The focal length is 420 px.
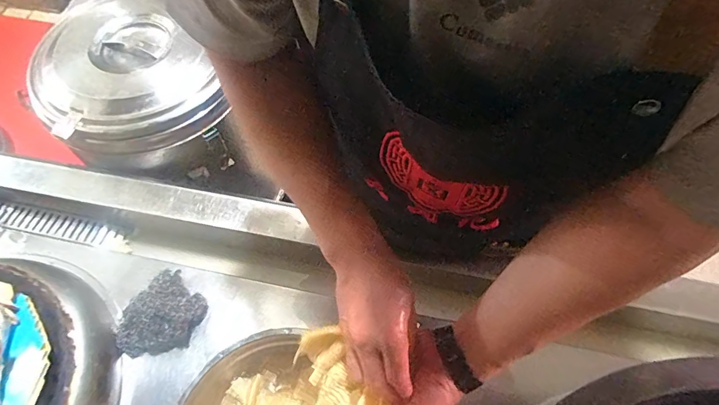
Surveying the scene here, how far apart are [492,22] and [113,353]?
0.678 metres

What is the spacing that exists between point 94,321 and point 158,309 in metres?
0.113

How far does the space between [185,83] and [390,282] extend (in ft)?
1.709

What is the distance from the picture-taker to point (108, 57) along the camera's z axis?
2.405 feet

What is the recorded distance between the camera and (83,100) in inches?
27.08

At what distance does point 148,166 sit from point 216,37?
478 millimetres

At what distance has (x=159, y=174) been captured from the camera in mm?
759

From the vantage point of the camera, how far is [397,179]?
393 mm

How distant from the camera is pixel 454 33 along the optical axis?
0.229m

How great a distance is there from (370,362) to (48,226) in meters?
0.695

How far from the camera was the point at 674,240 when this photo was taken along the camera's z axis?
1.009 ft

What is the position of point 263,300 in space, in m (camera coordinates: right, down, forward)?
(-0.160, 0.164, 0.697)

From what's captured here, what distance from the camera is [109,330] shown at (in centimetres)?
64.5

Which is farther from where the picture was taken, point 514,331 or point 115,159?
point 115,159

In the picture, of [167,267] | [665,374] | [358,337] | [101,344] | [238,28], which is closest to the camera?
[238,28]

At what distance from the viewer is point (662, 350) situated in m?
0.634

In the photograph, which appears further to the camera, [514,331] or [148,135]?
[148,135]

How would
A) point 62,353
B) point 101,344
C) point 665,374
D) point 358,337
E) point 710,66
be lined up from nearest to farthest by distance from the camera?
point 710,66 → point 358,337 → point 665,374 → point 62,353 → point 101,344

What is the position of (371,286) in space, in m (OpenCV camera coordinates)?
(0.011, 0.078, 0.392)

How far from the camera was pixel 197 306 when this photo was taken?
2.114 feet

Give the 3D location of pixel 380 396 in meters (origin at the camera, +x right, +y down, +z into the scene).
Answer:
(0.022, 0.201, 0.434)

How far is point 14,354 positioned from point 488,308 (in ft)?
1.891

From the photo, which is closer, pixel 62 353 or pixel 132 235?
pixel 62 353
